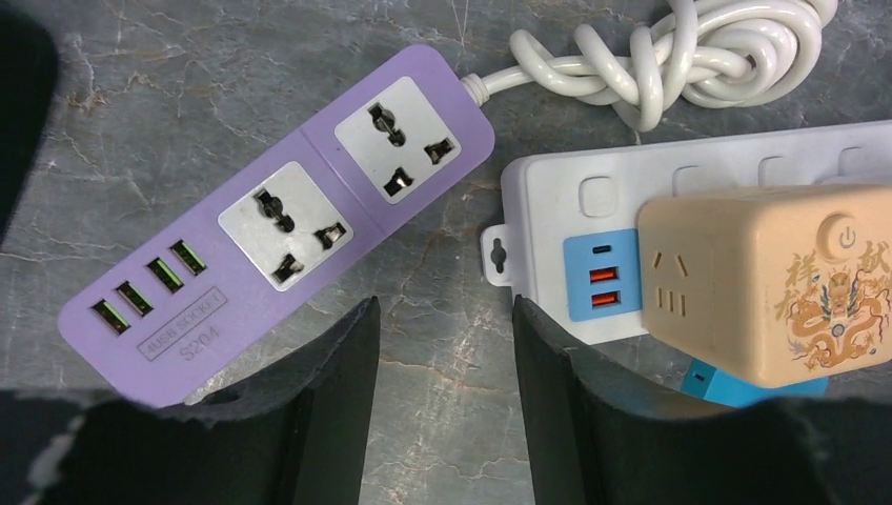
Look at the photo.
To make the tan cube adapter at pixel x=767, y=284 bump the purple strip at pixel x=284, y=227 by a sideways shove, should the shove go leftward or rightward, as the camera sees it?
leftward
If the image were rotated 180 degrees, which side of the tan cube adapter at pixel x=767, y=284 would the purple strip at pixel x=284, y=227 be on, right or left?
right
